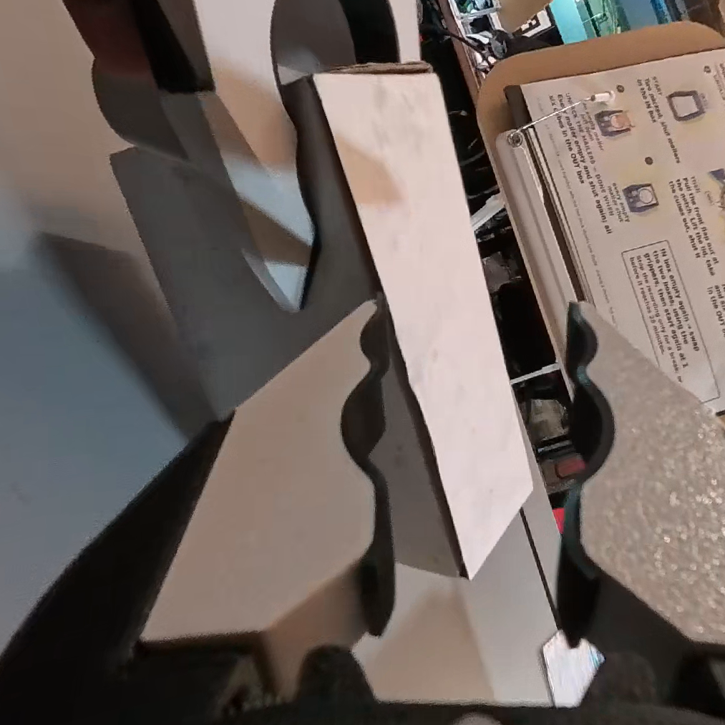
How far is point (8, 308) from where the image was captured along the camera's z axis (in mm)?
199

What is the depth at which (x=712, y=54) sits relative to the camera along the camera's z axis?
0.426m

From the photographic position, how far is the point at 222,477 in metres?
0.088

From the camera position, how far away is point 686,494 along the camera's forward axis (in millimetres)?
72

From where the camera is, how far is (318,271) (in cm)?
16.6

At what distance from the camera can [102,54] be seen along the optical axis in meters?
0.144
